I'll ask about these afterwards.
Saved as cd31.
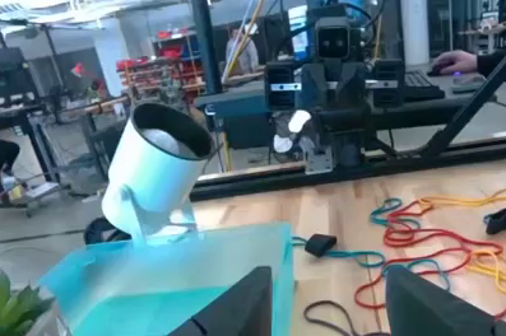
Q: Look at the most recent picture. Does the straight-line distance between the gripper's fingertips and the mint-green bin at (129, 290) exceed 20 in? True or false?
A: False
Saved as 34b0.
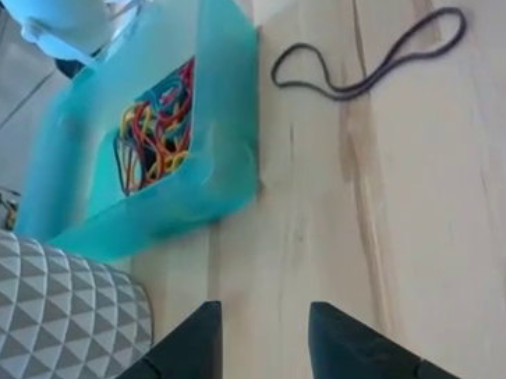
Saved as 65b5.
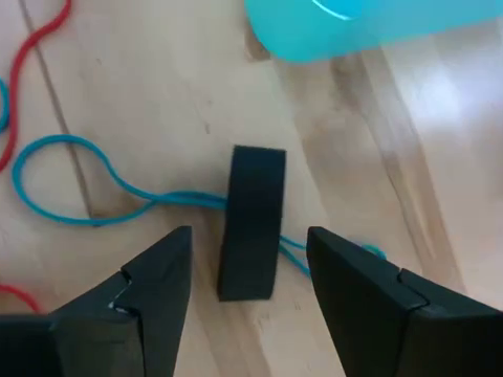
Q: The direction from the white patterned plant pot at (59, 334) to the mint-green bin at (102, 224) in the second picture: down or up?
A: Up
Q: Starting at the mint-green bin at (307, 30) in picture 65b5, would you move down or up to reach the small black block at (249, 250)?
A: Down
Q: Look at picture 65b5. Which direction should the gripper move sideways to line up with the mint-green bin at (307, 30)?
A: Right
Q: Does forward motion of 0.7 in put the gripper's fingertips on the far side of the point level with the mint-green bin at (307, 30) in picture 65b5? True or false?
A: False
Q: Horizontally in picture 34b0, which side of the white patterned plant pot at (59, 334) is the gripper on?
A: Right
